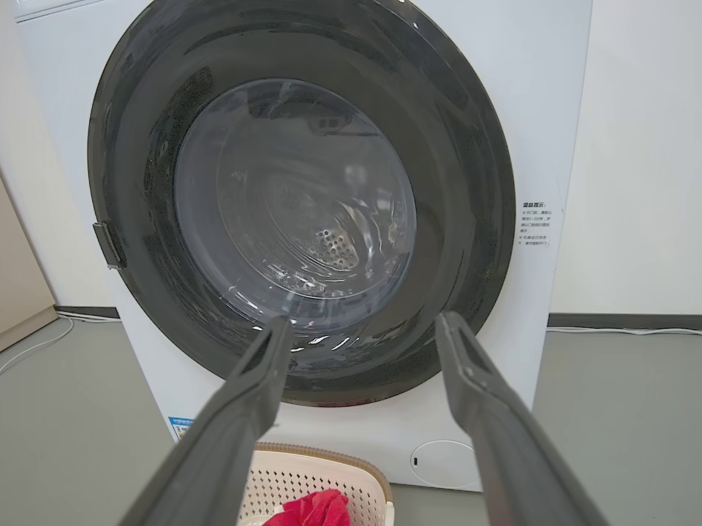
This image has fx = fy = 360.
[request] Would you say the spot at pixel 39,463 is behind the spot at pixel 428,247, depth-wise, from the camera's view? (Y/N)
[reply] Y
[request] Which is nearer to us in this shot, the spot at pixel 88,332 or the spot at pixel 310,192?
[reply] The spot at pixel 310,192
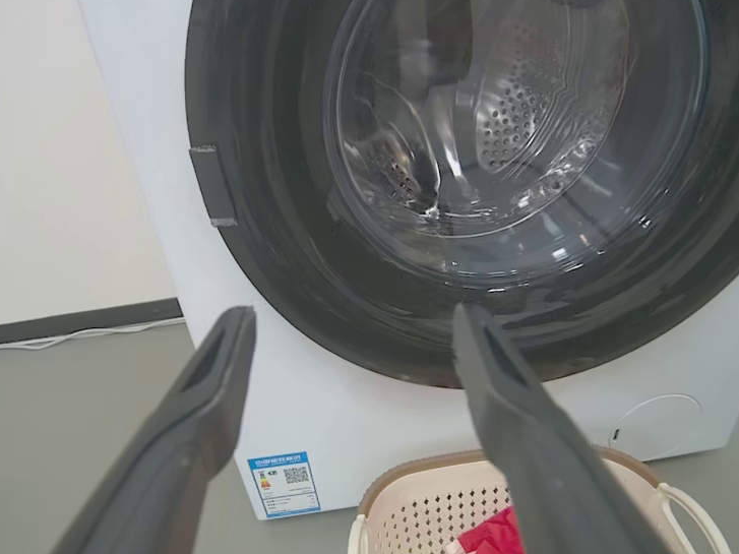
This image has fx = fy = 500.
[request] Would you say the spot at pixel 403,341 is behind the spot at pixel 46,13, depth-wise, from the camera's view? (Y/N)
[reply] N
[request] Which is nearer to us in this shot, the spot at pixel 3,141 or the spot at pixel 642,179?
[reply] The spot at pixel 642,179
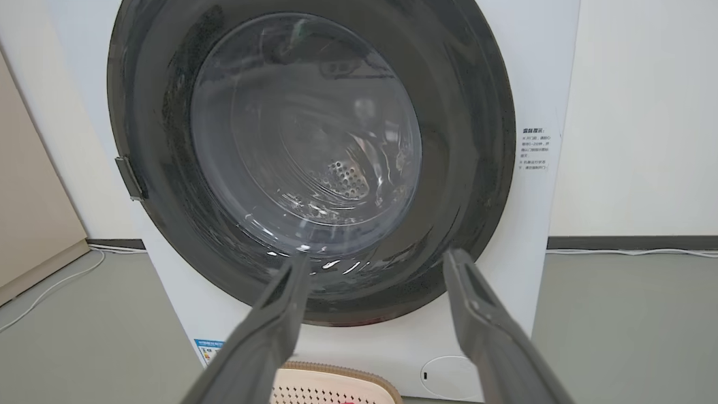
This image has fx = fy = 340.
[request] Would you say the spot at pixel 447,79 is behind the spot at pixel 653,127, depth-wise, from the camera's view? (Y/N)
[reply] N
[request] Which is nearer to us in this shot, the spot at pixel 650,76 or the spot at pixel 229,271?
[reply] The spot at pixel 229,271
